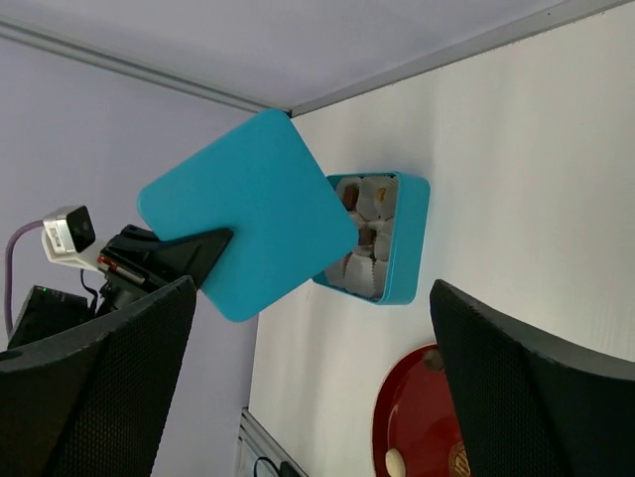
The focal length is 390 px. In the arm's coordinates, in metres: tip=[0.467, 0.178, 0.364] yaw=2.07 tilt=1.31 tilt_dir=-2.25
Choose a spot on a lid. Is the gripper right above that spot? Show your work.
Lid: at (256, 183)
Spot straight below the gripper: (632, 311)
Offset right in the image ≈ -0.225 m
Offset up in the image ≈ 0.130 m
Image right, in the arm's axes = (cos(yaw), sin(yaw)) = (cos(2.07), sin(2.07)) = (-0.479, 0.878)
Image up, in the arm's axes = (-sin(yaw), cos(yaw)) = (-0.878, -0.479)
Move = offset right · image right + offset up · image up = -0.225 · (-0.479, 0.878) + 0.130 · (-0.878, -0.479) = (-0.006, -0.260) m
Target = tip + move = (0.467, 0.178) + (-0.006, -0.260) = (0.461, -0.082) m
Length of the move = √((-0.006)² + (-0.260)²) = 0.260 m
Lined up (within 0.02 m)? 0.260 ≥ 0.02, so no
